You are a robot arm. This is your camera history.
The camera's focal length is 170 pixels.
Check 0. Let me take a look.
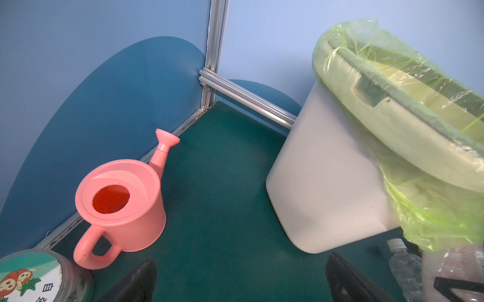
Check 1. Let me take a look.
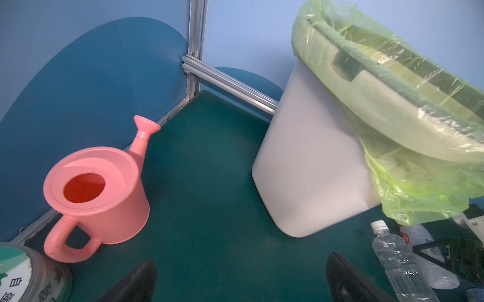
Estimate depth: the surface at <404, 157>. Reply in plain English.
Looking through the camera, the surface at <404, 157> is about 14.3 cm away.
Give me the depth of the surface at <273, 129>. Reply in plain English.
The surface at <273, 129> appears at a camera distance of 29.4 cm.
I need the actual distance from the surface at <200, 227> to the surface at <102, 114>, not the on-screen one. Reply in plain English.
The distance of the surface at <200, 227> from the surface at <102, 114> is about 27.1 cm.
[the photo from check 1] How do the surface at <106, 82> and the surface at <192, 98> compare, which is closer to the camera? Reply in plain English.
Looking at the surface at <106, 82> and the surface at <192, 98>, the camera sits closer to the surface at <106, 82>.
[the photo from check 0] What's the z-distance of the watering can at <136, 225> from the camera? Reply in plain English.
The distance from the camera to the watering can at <136, 225> is 21.9 cm.
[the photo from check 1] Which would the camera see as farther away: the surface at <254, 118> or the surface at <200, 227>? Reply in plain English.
From the camera's viewpoint, the farther of the surface at <254, 118> and the surface at <200, 227> is the surface at <254, 118>.
